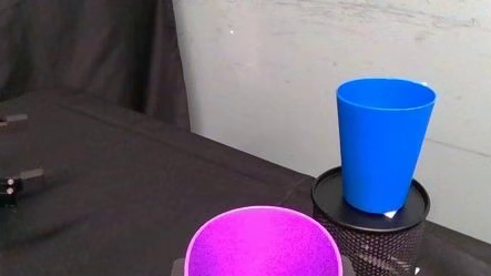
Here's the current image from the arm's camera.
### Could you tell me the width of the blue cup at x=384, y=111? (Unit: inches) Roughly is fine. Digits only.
2

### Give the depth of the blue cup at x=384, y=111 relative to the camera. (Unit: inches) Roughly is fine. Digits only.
10

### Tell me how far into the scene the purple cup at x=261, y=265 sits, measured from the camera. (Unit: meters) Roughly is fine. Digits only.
0.17

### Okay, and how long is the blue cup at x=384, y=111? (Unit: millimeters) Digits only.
95

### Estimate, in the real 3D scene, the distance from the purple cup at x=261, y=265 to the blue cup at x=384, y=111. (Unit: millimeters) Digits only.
136

